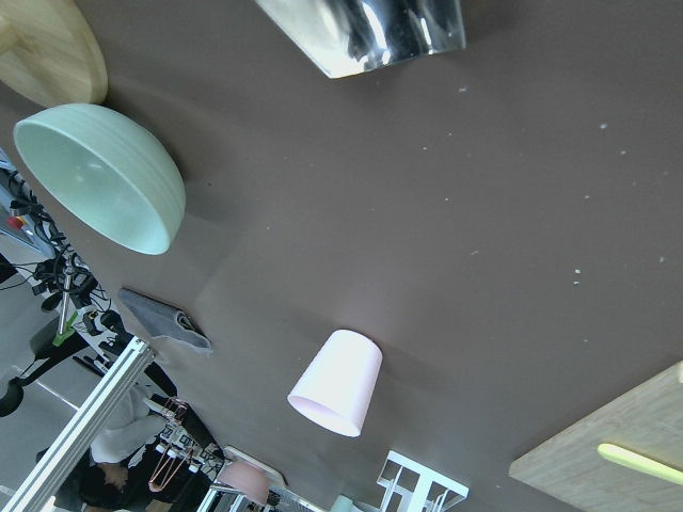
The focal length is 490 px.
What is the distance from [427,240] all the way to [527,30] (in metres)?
0.156

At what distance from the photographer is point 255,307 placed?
56.6cm

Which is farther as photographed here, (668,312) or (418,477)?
(418,477)

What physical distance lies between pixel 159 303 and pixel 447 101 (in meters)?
0.591

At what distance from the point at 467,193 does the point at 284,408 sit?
704 mm

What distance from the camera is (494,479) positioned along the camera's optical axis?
26.09 inches

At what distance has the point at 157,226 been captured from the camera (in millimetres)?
419

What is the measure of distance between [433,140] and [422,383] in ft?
1.074

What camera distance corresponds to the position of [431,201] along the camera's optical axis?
0.298 meters

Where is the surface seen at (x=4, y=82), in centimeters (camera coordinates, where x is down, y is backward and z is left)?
(-13.8, -39.4, 27.1)

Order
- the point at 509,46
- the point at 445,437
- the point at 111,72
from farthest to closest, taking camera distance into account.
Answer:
1. the point at 445,437
2. the point at 111,72
3. the point at 509,46

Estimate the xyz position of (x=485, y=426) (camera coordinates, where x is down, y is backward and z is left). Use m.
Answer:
(0.186, -0.535, -0.154)

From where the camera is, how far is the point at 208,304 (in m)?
0.630

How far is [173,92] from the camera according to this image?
12.91 inches

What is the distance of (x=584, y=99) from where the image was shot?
0.208 metres

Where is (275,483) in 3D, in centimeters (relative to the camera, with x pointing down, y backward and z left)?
(84.3, -181.1, 24.6)

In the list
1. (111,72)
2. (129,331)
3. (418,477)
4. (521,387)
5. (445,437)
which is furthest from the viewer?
(129,331)

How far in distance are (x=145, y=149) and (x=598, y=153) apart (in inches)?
11.08

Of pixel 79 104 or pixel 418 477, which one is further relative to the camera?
pixel 418 477

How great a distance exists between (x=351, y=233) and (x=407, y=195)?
6.9cm

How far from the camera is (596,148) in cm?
22.3

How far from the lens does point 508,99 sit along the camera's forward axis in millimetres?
224

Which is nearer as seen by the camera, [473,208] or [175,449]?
[473,208]
